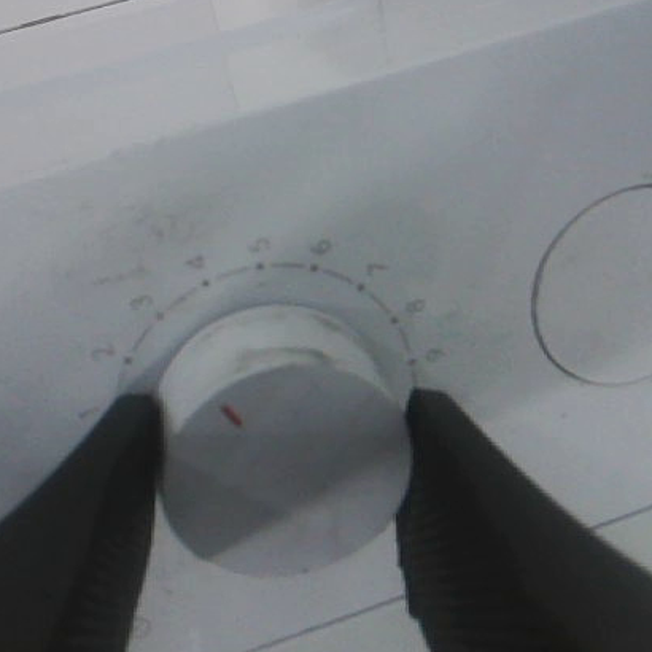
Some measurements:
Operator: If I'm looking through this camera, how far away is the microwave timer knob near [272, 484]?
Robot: 11.0 centimetres.
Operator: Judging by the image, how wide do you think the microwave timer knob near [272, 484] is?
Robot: 3.4 centimetres.
